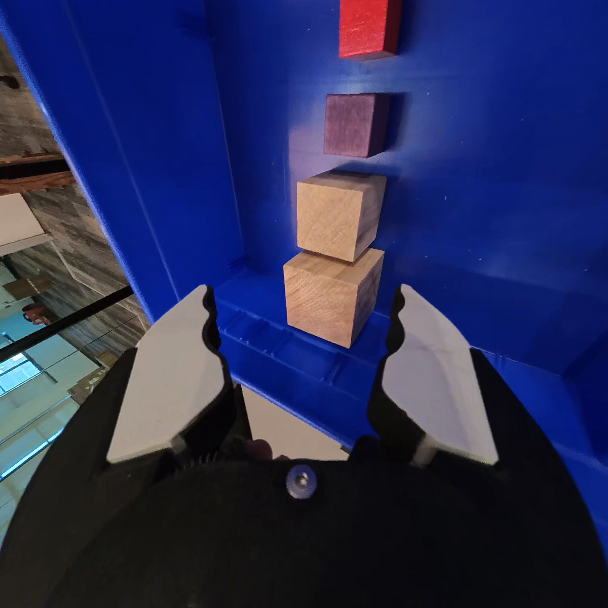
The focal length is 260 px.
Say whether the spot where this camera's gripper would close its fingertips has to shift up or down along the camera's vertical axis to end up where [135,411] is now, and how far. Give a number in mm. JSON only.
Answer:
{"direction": "down", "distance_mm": 38}

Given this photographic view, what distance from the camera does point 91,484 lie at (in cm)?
5.2

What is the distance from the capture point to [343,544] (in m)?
0.041

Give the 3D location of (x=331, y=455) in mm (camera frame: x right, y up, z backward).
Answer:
(54, -301, -506)

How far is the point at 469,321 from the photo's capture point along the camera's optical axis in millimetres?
171

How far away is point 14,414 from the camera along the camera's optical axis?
439.6cm

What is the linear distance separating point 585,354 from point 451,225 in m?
0.106

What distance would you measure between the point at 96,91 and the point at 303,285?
0.144 m

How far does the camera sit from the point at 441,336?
0.295 feet

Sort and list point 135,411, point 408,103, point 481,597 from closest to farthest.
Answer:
1. point 481,597
2. point 135,411
3. point 408,103

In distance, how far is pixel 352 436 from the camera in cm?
14.0

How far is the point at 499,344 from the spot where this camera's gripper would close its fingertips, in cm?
13.8

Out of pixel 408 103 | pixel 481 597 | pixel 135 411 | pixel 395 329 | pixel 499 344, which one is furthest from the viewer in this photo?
pixel 499 344

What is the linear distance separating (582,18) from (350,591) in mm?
178

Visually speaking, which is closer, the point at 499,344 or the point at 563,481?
the point at 563,481

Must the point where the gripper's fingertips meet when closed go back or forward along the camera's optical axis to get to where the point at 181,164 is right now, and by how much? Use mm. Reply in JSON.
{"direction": "forward", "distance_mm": 31}

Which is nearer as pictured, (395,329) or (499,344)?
(395,329)

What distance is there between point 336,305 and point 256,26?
0.164 metres

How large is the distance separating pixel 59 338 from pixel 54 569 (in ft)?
22.062

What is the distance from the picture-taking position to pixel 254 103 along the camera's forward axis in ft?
0.548

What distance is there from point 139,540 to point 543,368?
0.216 metres

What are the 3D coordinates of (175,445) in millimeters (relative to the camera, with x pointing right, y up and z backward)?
(-30, -33, -59)

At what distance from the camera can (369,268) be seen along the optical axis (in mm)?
156

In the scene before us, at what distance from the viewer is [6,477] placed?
414.7 cm

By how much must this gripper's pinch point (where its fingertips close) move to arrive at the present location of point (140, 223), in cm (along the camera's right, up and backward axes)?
(-10.7, 4.2, -2.4)

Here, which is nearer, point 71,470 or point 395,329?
point 71,470

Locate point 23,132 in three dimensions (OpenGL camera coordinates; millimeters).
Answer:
(-2059, 1258, -1875)
